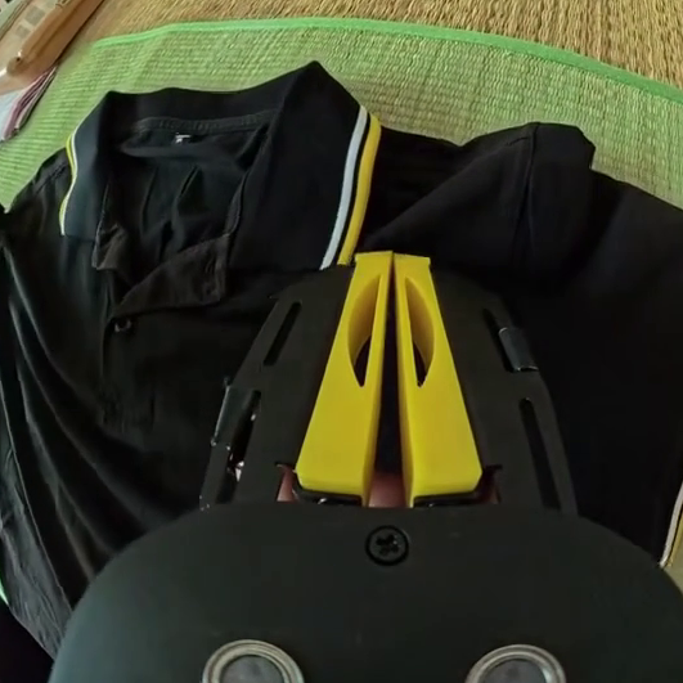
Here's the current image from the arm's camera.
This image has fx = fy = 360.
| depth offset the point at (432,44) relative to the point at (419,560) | 14.2 cm |
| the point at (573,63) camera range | 16.3 cm |
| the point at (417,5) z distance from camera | 19.7 cm |
